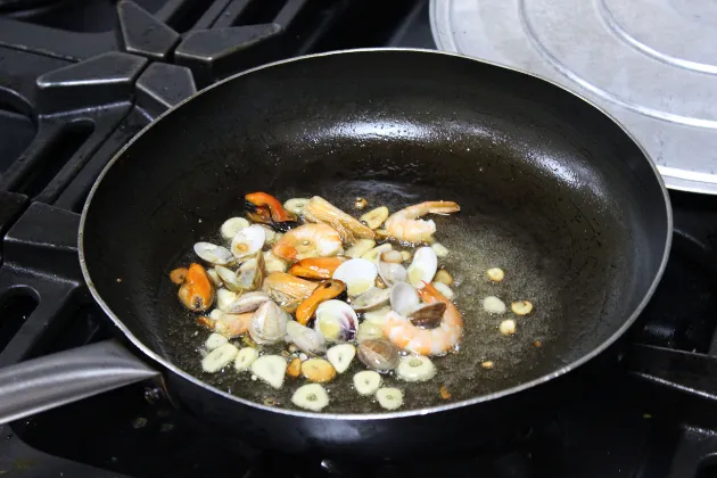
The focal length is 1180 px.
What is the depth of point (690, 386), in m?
0.611
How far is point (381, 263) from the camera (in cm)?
69.2
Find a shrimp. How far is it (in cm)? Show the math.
Position in the image: (426, 336)
Endpoints: (386, 336), (462, 320)
Apparent size = √((462 - 386)² + (336 - 320)²) = 78 px
Actual size ≈ 4.3 cm
Depth = focal length × actual size / apparent size = 1180 × 4.3 / 78 = 65.1 cm
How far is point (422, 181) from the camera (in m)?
0.767
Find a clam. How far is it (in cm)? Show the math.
Position in the image: (356, 275)
Endpoints: (332, 274), (376, 277)
Apparent size = √((376 - 332)² + (277 - 274)²) = 44 px
Actual size ≈ 2.5 cm
Depth = focal length × actual size / apparent size = 1180 × 2.5 / 44 = 67.0 cm
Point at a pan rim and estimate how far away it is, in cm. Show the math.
Position in the image: (401, 412)
Endpoints: (77, 248), (665, 262)
Apparent size = √((665 - 77)² + (262 - 248)²) = 588 px
Actual size ≈ 27.1 cm
Depth = focal length × actual size / apparent size = 1180 × 27.1 / 588 = 54.4 cm
